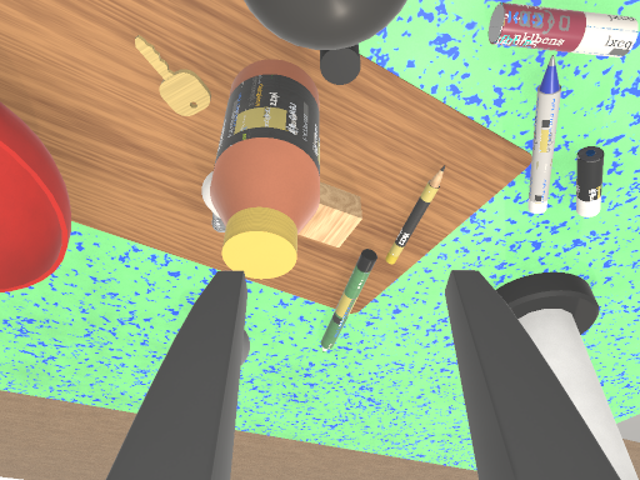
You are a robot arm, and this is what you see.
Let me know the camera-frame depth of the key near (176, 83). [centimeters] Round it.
Around 26 centimeters.

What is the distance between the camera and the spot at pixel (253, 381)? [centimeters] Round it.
Maybe 53 centimeters.

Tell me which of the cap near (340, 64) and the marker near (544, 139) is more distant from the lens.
The marker lies farther out.

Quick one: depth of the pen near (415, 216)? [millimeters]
Somewhere near 331 millimeters.

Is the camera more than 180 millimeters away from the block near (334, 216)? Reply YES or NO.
YES

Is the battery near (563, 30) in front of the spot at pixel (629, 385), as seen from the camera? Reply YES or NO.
YES

